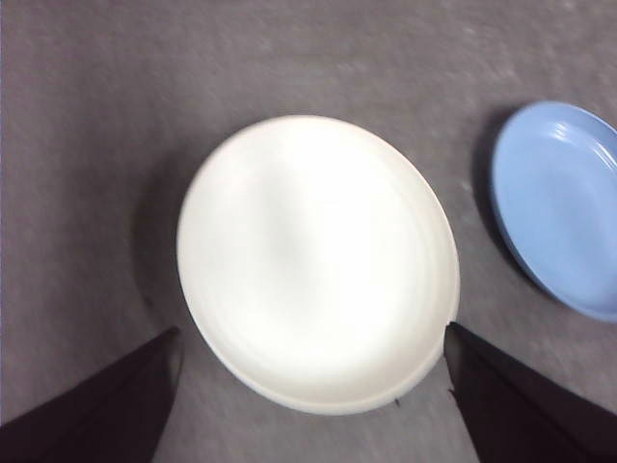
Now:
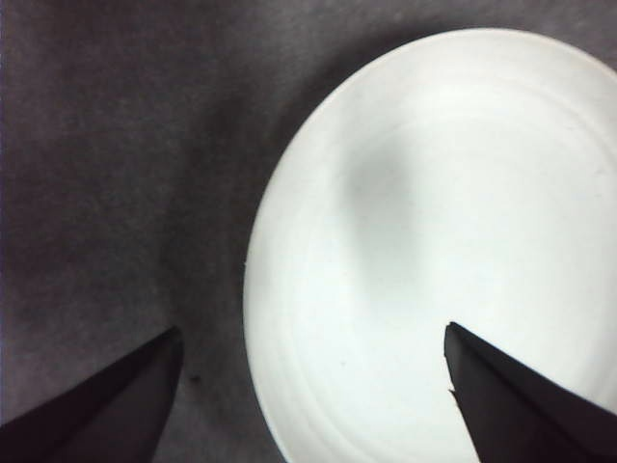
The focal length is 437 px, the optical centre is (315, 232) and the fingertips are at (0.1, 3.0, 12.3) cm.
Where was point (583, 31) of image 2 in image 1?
[378, 126]
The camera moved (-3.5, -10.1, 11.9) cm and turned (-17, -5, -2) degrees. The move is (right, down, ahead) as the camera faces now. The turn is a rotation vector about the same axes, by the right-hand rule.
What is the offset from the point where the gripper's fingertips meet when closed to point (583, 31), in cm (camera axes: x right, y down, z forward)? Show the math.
In image 1: (378, 126)
Lens distortion: small
Without the rotation = (378, 126) rotated by (17, 5, 2) degrees = (435, -27)
Shift in x = 435 − 583 = -148 px
Pixels from centre = 435 − 315 = 120 px
Depth = (focal length × move right − pixels from centre × move ahead) / shift = (437 × (-3.5) − 120 × 11.9) / (-148) = (-1529.5 − 1428) / (-148) = -2957.5 / (-148) = 20.0 cm
Right of the camera = (x − centre x) × depth / focal length = (583 − 315) × 20.0 / 437 = 12.3 cm
Down from the camera = (y − centre y) × depth / focal length = (31 − 232) × 20.0 / 437 = -9.2 cm
Offset = (right, down, depth) − fingertips = (12.3, -9.2, 20.0) − (0.1, 3.0, 12.3) = (12.2, -12.2, 7.7) cm
Would closing now pinch that exact spot? no
